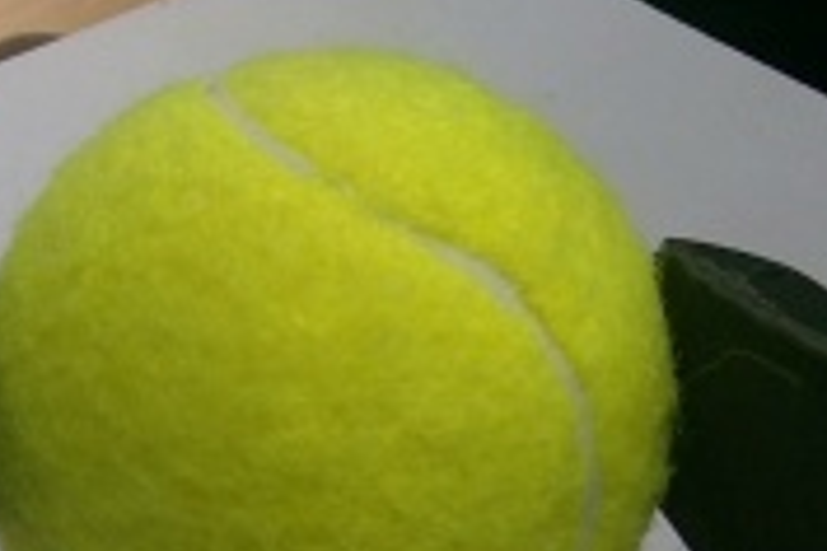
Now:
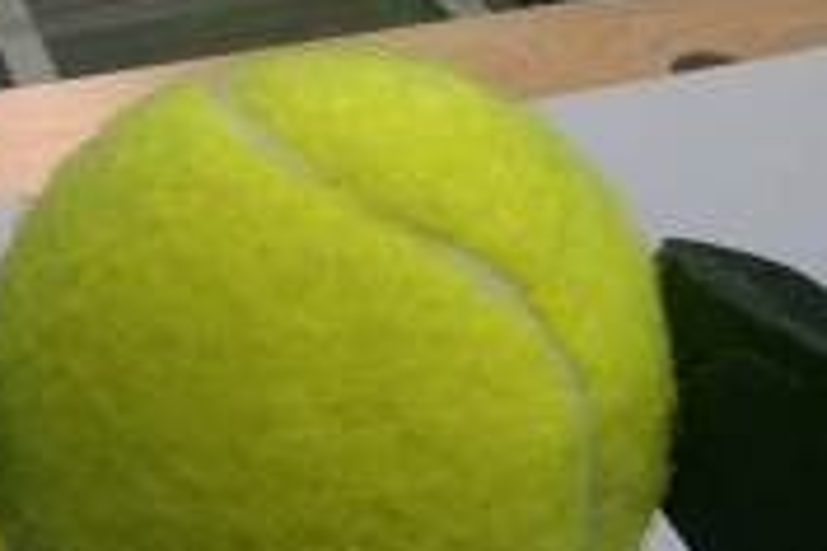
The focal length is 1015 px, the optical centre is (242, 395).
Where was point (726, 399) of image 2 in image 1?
on the gripper
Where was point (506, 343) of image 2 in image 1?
moved
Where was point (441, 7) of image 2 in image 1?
out of view
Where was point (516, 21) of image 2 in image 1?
out of view
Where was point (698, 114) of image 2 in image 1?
out of view
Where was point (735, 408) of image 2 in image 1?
on the gripper
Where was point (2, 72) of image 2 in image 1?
out of view
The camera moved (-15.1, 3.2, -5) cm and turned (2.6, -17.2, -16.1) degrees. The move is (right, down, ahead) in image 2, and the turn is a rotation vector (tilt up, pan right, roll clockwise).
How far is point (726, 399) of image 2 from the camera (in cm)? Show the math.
In image 1: it moves with the camera, so can't triangulate
Depth by eye ≈ 9.4 cm
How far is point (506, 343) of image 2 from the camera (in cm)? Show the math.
In image 1: it moved, so can't triangulate
Depth by eye ≈ 8.2 cm
